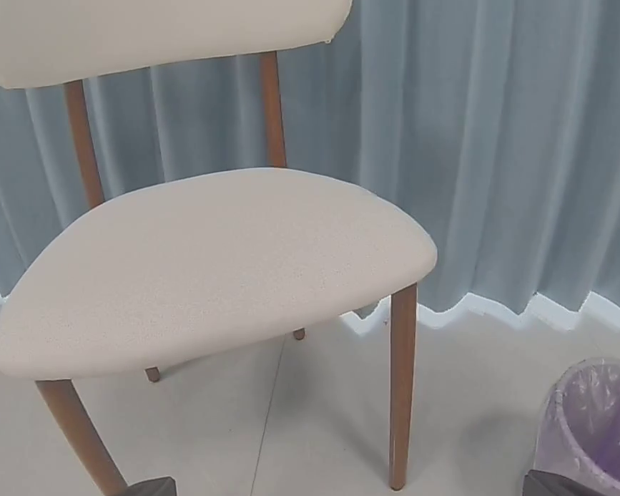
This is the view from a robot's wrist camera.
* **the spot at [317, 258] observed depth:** 31 centimeters
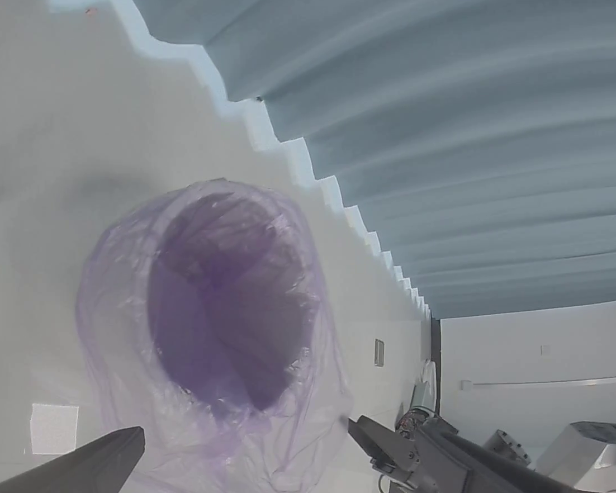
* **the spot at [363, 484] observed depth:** 92 centimeters
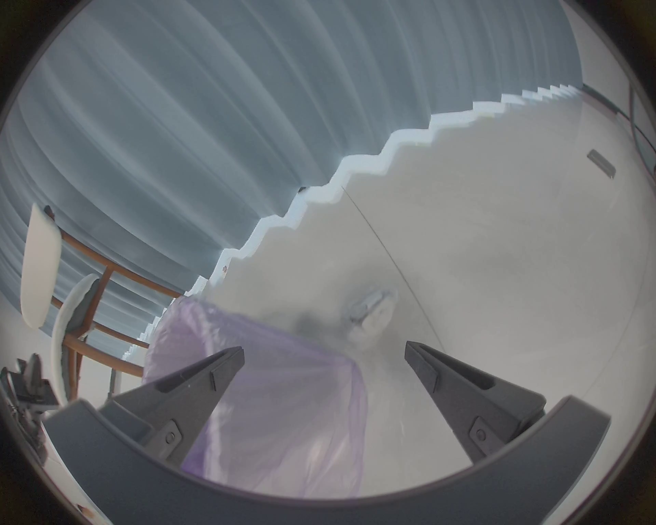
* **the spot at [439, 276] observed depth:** 27 centimeters
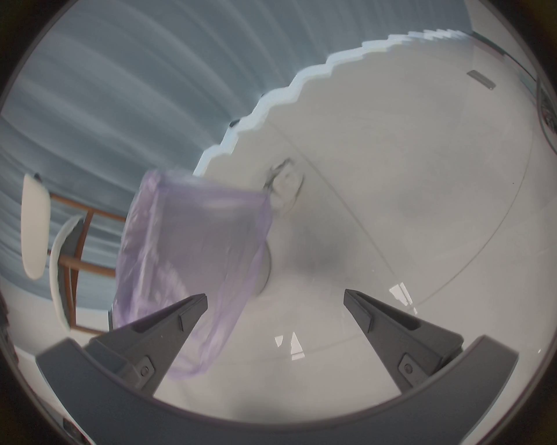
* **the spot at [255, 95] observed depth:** 47 centimeters
